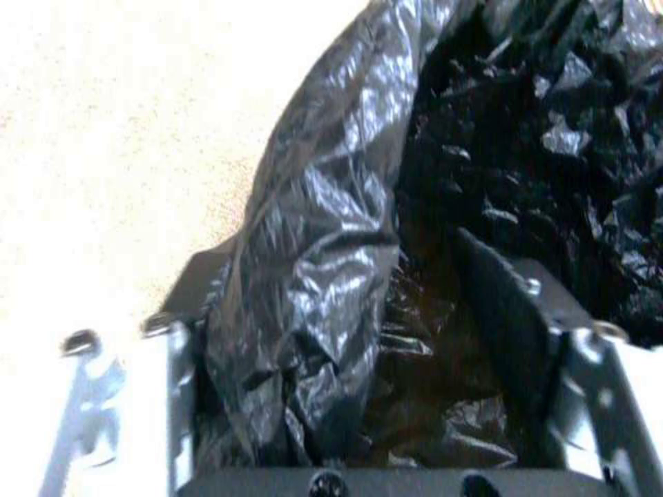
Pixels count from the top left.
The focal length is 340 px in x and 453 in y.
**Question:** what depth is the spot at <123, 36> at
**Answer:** 31 cm

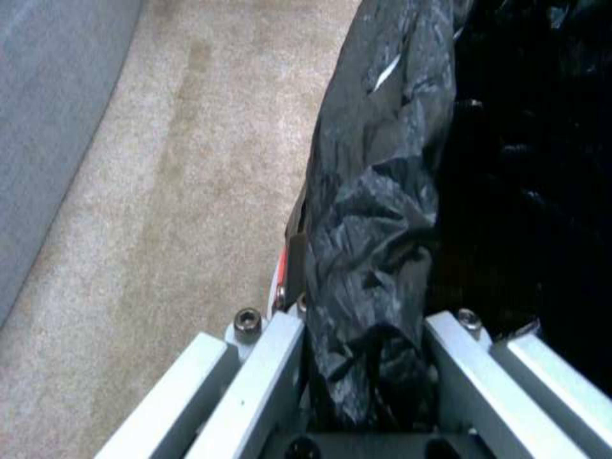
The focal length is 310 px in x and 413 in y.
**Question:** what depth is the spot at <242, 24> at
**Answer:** 70 cm

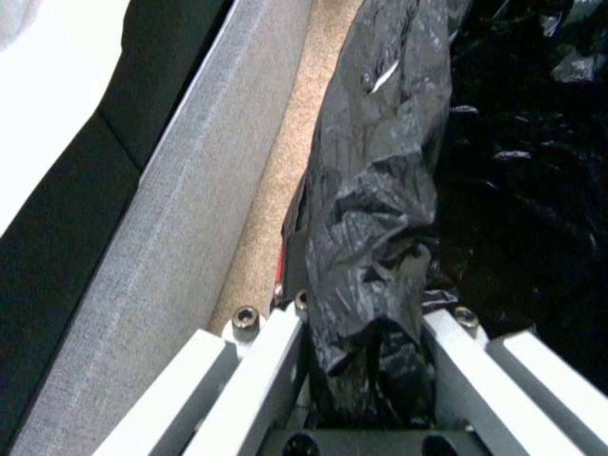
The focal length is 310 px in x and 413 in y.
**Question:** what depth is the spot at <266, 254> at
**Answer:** 48 cm

